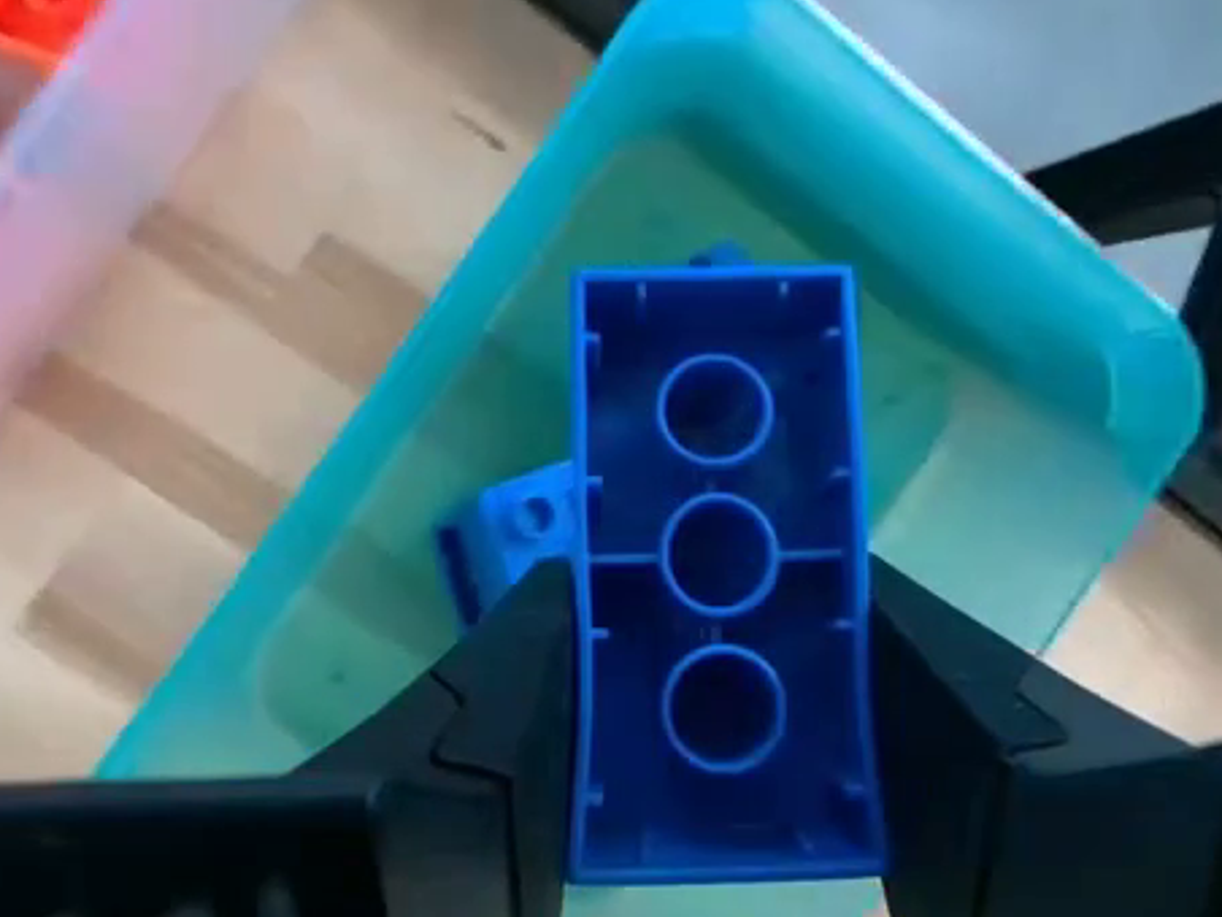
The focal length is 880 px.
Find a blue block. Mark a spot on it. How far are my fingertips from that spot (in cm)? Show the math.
Where the fingertips would meet: pixel (705, 594), depth: about 10.9 cm
Blue block: pixel (725, 783), depth: about 8.8 cm
Forward = object depth - fingertip depth = 8.8 - 10.9 = -2.1 cm
Right of the fingertips: about 0.0 cm
Down from the fingertips: about 1.6 cm
Total distance = sqrt(forward^2 + right^2 + down^2) = sqrt((-2.1)^2 + 0.0^2 + 1.6^2) = 2.6 cm
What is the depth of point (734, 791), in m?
0.088
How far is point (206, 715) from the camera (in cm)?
20.2
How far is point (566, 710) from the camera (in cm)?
8.5
